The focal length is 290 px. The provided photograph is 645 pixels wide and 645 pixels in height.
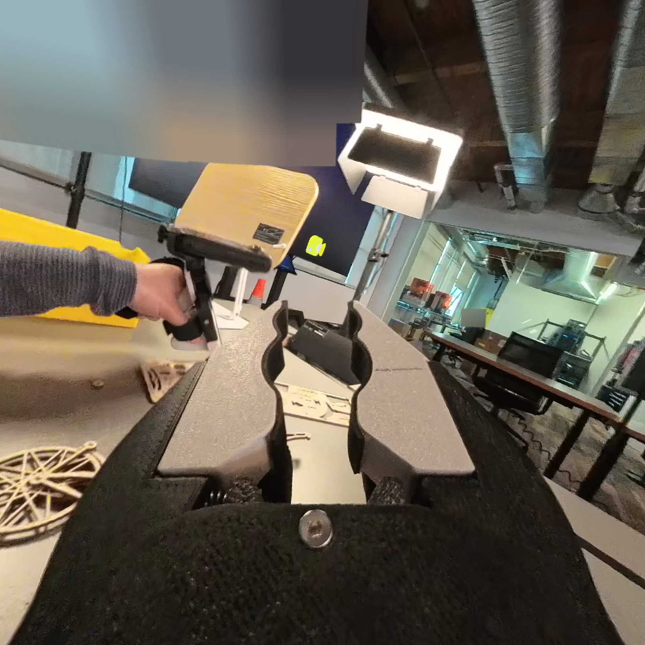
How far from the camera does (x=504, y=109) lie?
258.3cm

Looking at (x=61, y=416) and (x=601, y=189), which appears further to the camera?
(x=601, y=189)

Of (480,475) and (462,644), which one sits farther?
(480,475)

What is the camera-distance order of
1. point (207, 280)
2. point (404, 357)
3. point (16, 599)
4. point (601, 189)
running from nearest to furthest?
1. point (404, 357)
2. point (16, 599)
3. point (207, 280)
4. point (601, 189)

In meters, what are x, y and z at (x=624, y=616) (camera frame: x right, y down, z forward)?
(0.274, 0.269, 0.258)

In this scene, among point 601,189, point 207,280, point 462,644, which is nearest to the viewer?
point 462,644

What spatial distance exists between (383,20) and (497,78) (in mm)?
1506

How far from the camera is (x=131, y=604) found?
0.040 meters

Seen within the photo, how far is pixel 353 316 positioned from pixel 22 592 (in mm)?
206

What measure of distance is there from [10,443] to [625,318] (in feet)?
22.092

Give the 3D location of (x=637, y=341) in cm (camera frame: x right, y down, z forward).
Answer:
(490.6, 31.2, 455.1)

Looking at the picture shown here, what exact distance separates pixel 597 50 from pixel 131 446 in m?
3.877

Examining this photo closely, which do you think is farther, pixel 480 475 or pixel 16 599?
pixel 16 599

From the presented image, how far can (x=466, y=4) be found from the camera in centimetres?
253.4

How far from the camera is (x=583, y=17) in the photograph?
92.09 inches

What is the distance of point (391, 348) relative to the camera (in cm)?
10.0

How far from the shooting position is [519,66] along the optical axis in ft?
7.022

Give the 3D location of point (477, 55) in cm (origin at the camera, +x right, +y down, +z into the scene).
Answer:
(140.7, -242.1, 271.5)

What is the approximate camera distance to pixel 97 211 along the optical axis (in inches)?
92.02

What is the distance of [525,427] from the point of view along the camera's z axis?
2.932 metres

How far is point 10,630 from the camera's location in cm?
12.0

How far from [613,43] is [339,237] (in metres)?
2.559

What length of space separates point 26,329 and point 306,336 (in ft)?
1.748
